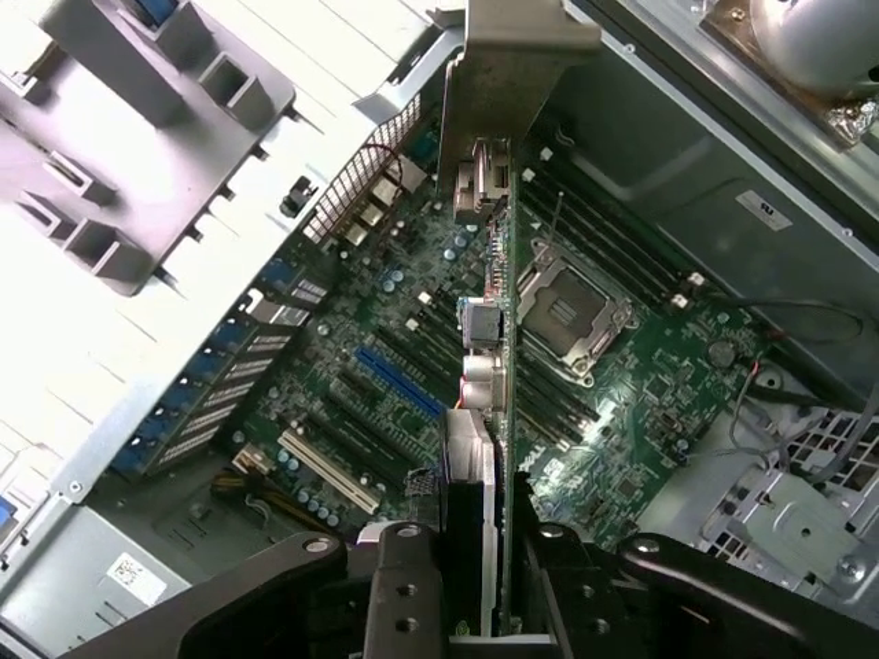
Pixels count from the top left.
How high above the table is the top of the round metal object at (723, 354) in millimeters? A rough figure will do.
around 18 mm
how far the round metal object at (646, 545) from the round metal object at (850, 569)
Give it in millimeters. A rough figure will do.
around 326 mm
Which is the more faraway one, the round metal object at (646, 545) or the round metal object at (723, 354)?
the round metal object at (723, 354)
